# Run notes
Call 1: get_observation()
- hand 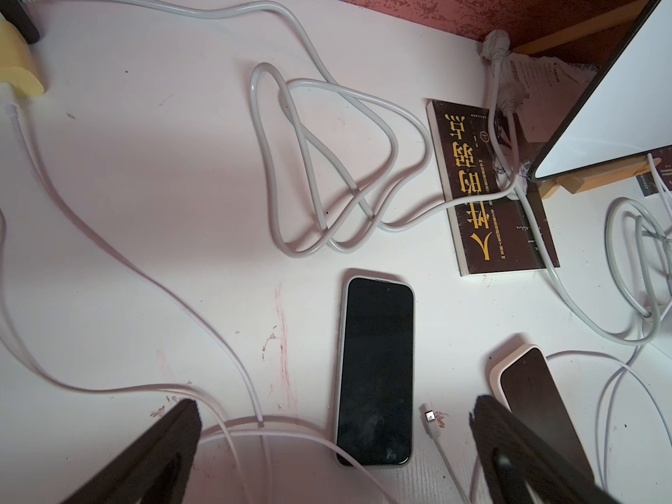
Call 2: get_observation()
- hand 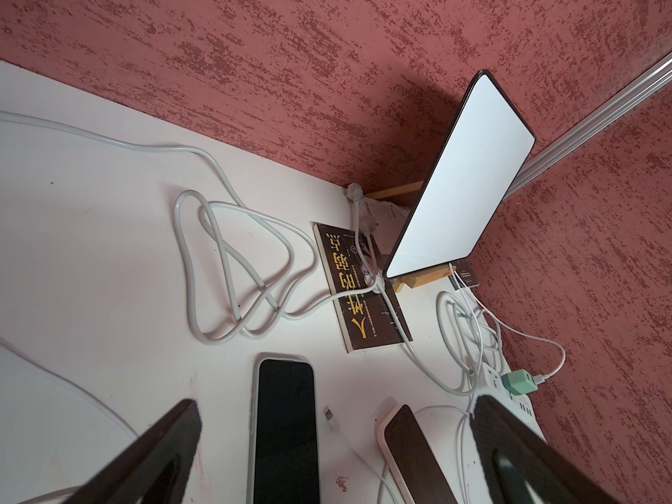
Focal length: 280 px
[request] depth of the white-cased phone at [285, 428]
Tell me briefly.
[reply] 29.2 centimeters or so.
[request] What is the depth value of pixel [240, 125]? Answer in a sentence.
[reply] It's 45.3 centimeters away.
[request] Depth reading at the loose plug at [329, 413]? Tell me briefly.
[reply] About 33.7 centimeters from the camera.
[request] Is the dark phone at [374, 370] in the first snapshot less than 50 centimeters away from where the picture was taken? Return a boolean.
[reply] true
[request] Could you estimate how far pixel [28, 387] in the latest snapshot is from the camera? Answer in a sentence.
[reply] It's roughly 20.7 centimeters from the lens.
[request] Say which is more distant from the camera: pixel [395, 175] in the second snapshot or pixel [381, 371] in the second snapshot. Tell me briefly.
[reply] Pixel [395, 175] in the second snapshot, I'd say.
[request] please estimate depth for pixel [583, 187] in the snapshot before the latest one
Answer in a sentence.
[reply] Its depth is about 34.2 centimeters.
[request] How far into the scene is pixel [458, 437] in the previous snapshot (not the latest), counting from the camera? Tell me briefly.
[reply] About 27.4 centimeters from the camera.
